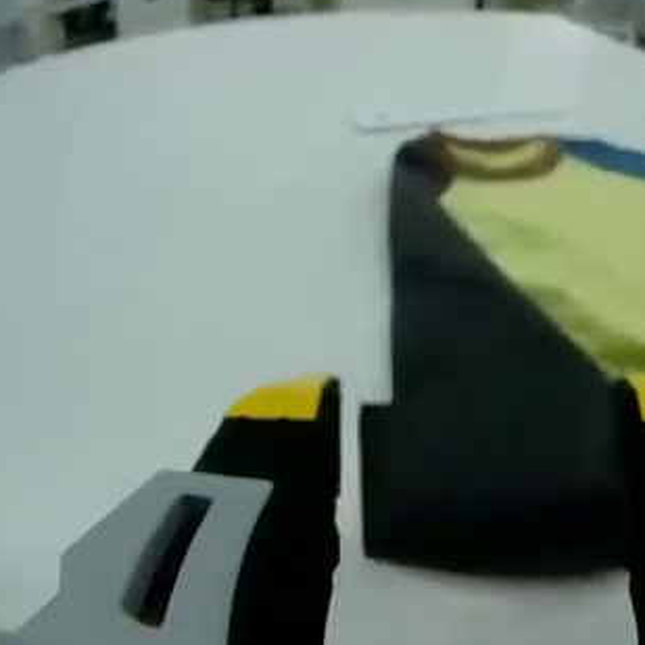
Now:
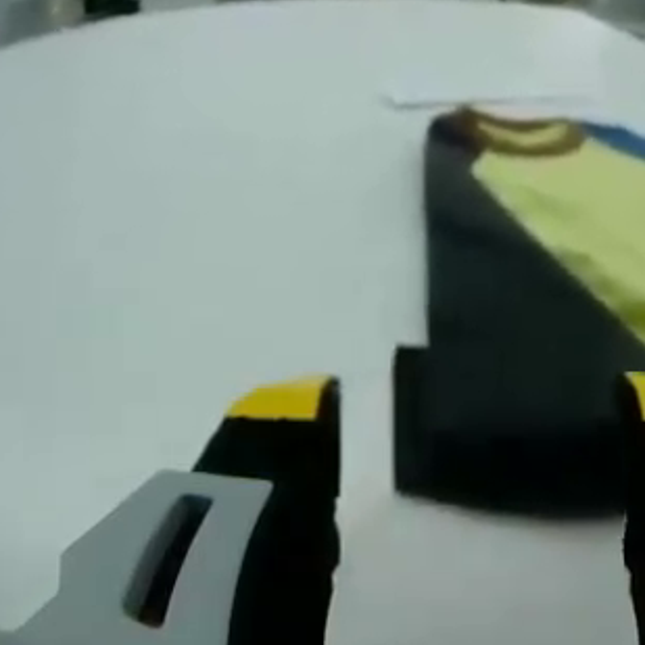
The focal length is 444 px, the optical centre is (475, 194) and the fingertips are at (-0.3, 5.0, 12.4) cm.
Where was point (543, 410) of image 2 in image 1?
[511, 473]
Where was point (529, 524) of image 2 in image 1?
[501, 587]
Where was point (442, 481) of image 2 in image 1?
[411, 546]
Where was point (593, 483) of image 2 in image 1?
[566, 545]
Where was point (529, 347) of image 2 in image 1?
[497, 401]
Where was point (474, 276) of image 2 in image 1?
[440, 322]
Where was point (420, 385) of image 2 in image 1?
[385, 444]
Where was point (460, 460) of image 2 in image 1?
[427, 525]
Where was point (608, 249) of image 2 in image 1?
[584, 280]
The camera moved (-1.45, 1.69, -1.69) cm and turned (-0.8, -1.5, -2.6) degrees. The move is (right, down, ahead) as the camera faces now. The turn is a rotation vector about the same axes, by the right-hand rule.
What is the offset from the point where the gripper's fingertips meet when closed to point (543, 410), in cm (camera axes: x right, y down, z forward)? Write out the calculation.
Same point in image 1: (511, 473)
Lens distortion: too large to triangulate
Depth ≈ 15.8 cm
Right of the camera ≈ 2.7 cm
Down from the camera ≈ 8.4 cm
Offset = (right, down, depth) - fingertips = (2.7, 8.4, 15.8) - (-0.3, 5.0, 12.4) = (3.0, 3.4, 3.4) cm
Between the fingers? no
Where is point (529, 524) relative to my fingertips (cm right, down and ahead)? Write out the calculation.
Same point in image 1: (501, 587)
Lens distortion: too large to triangulate
Depth ≈ 14.3 cm
Right of the camera ≈ 2.2 cm
Down from the camera ≈ 13.5 cm
Offset = (right, down, depth) - fingertips = (2.2, 13.5, 14.3) - (-0.3, 5.0, 12.4) = (2.5, 8.5, 1.9) cm
Between the fingers? no
